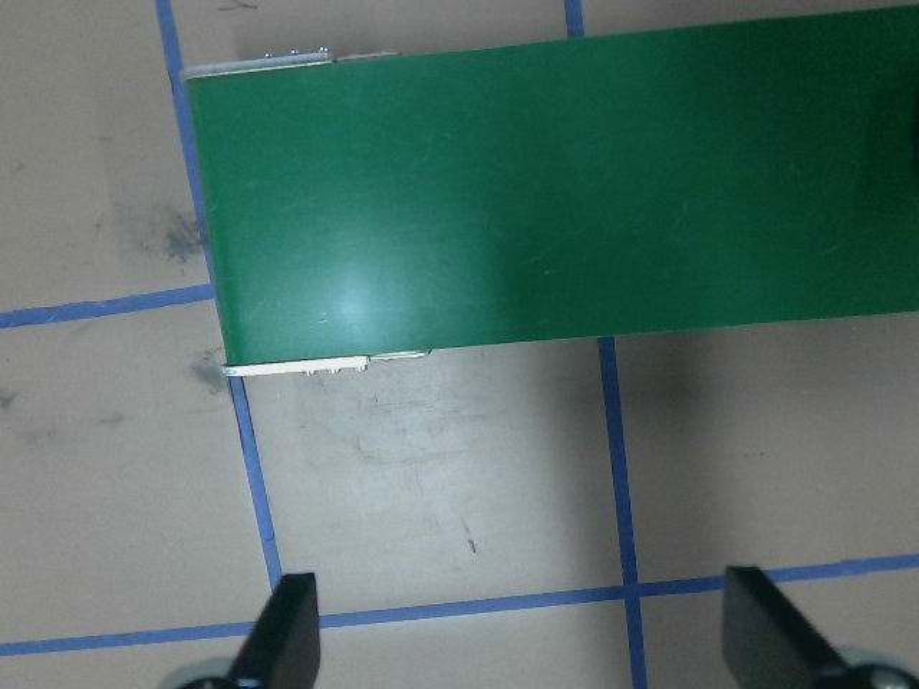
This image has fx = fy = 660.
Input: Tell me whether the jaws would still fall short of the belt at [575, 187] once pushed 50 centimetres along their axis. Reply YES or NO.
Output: NO.
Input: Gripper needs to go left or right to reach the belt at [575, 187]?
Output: right
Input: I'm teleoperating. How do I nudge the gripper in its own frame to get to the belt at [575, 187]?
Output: 4.5 centimetres to the right, 12.0 centimetres up, 19.6 centimetres forward.
